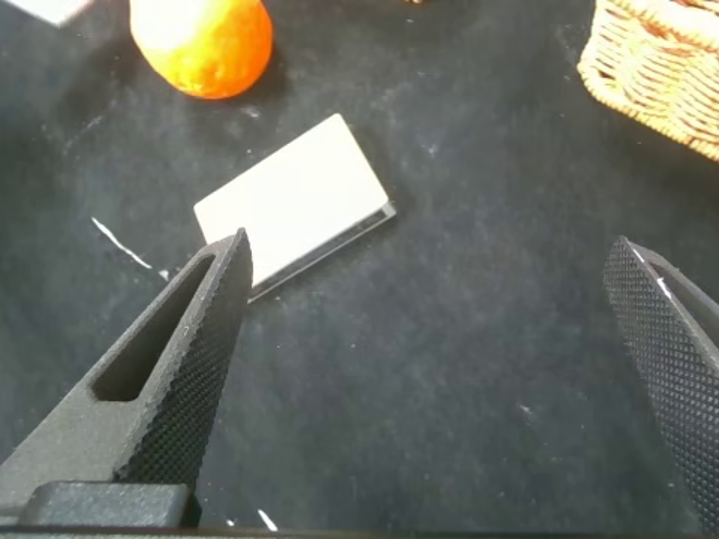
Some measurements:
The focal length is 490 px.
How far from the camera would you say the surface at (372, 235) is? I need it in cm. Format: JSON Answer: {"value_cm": 25.9}
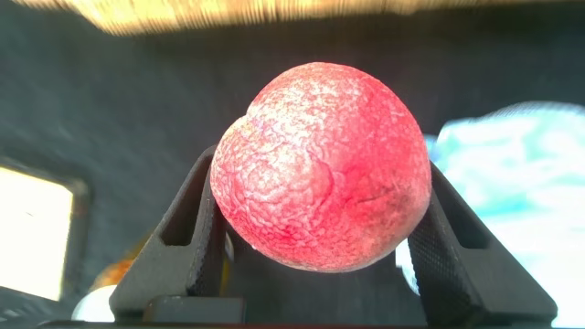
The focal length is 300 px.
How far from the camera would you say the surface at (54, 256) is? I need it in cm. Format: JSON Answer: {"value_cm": 22.4}
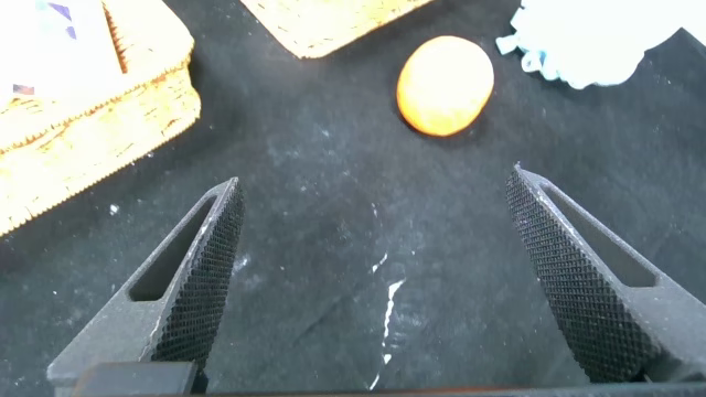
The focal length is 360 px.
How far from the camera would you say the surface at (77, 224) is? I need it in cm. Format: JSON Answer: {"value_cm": 22.1}
